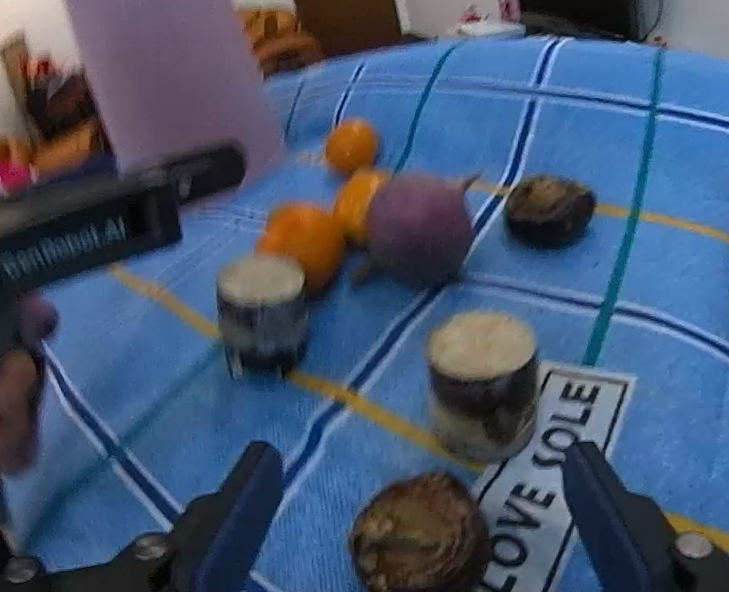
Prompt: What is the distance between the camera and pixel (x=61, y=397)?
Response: 22.5 cm.

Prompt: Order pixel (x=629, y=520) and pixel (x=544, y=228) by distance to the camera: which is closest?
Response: Pixel (x=629, y=520).

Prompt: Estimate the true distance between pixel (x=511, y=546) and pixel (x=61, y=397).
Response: 23.4 cm.

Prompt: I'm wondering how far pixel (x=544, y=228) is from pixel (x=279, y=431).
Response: 14.7 cm.

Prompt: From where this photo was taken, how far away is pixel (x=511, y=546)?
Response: 12.1 cm.

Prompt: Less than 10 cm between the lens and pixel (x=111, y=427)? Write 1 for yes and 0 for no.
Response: 0

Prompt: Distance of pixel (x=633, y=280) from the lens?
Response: 18.7 cm.

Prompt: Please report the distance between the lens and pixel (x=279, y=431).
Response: 17.6 cm.

